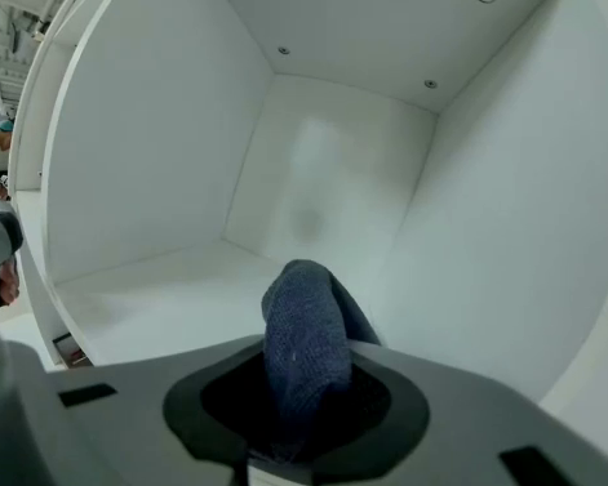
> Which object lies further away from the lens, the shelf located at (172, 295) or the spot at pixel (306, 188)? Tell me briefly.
The spot at pixel (306, 188) sits farther back.
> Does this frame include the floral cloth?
No
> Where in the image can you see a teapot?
I don't see any teapot in this image.
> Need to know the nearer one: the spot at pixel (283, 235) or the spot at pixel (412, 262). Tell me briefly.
The closer one is the spot at pixel (412, 262).
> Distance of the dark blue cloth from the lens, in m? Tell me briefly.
Maybe 0.072m.
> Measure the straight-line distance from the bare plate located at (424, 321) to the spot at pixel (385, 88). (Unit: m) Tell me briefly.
The camera can't see the bare plate from here.
